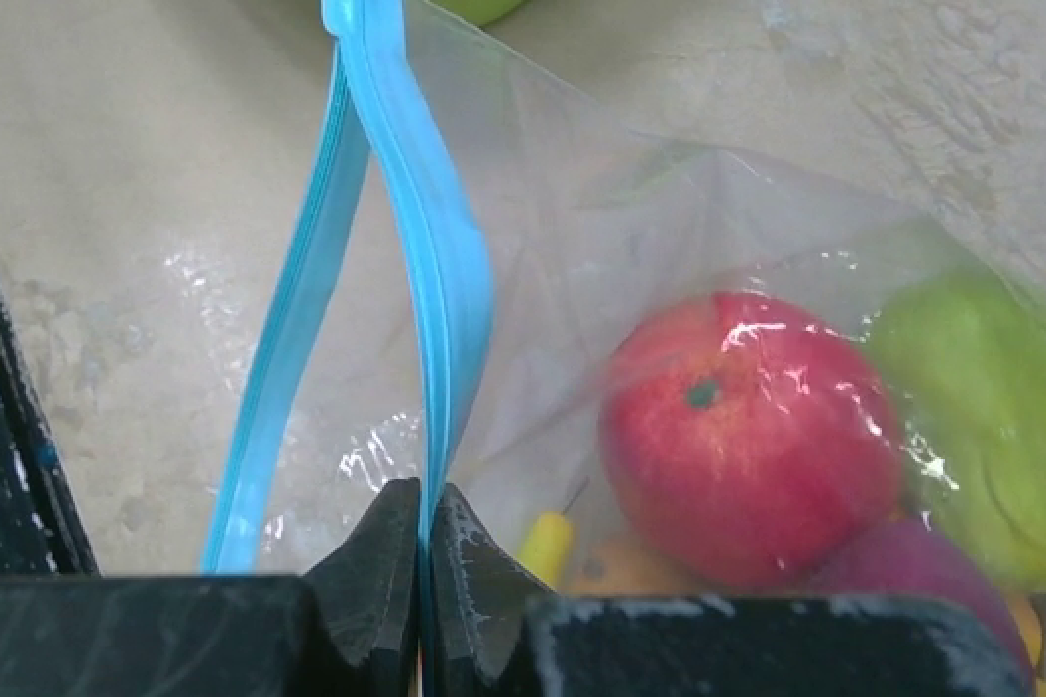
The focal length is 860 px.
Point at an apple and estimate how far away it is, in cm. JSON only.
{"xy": [745, 422], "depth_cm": 20.4}
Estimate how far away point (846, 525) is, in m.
0.20
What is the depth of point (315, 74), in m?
0.39
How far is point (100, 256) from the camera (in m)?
0.40
